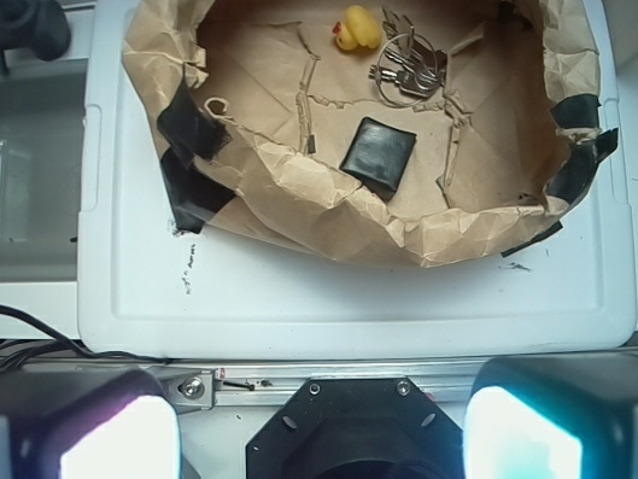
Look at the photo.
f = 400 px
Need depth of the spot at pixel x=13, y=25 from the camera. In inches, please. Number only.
10.7
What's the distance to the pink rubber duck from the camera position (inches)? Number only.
Pink rubber duck not visible
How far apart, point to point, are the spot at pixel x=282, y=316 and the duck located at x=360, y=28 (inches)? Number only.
8.6
